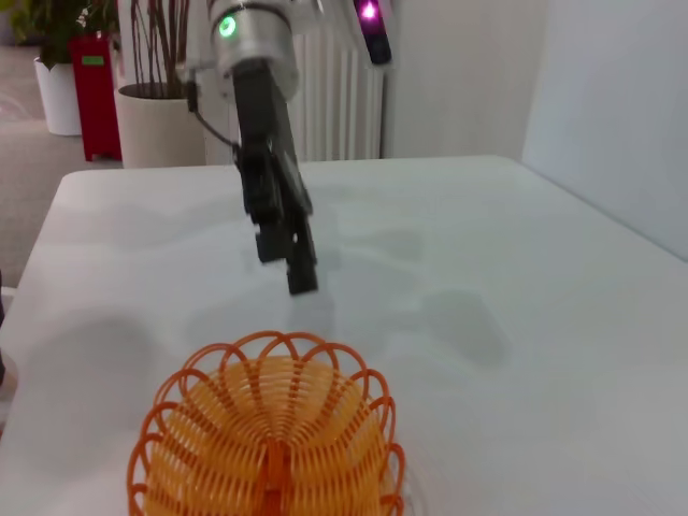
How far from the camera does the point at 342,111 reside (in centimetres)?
191.1

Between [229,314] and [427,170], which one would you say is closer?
[229,314]

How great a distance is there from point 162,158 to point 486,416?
88.63 inches

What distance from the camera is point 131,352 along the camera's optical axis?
17.63 inches

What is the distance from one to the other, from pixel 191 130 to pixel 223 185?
1720 mm

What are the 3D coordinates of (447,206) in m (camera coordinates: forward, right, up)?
(0.730, 0.109, 0.059)

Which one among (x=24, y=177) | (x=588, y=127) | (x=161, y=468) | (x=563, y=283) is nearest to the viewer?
(x=161, y=468)

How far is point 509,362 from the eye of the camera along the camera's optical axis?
45.0 cm

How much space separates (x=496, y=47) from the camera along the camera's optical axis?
1.210 meters

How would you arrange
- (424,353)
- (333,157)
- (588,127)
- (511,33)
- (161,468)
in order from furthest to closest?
(333,157) → (511,33) → (588,127) → (424,353) → (161,468)

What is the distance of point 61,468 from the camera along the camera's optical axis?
347 millimetres

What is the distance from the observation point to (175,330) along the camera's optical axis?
474 millimetres

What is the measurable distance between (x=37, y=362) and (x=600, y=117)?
0.619 m

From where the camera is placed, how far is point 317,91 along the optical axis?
1.863 m

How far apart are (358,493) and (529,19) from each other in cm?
97.2

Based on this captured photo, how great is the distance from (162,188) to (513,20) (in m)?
0.712

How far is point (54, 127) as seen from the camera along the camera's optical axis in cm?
359.0

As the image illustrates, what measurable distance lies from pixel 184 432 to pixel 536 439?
19.8cm

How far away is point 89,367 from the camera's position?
1.412 feet

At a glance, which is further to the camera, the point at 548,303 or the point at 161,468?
the point at 548,303

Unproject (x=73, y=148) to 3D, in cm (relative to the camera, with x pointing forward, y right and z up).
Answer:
(343.3, -144.6, 57.8)

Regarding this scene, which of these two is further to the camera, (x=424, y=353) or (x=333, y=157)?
(x=333, y=157)

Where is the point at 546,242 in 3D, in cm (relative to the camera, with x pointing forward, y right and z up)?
(64.6, 19.4, 1.7)
